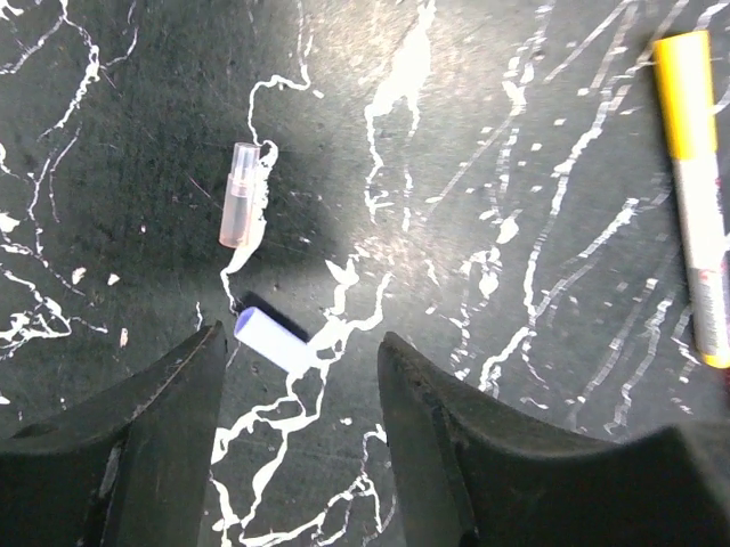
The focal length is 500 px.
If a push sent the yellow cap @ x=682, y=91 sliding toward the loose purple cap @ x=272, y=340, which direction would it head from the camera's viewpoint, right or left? left
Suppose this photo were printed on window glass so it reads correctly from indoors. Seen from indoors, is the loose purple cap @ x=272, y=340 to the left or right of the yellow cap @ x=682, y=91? left
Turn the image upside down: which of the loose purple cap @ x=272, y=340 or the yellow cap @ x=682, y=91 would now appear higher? the loose purple cap
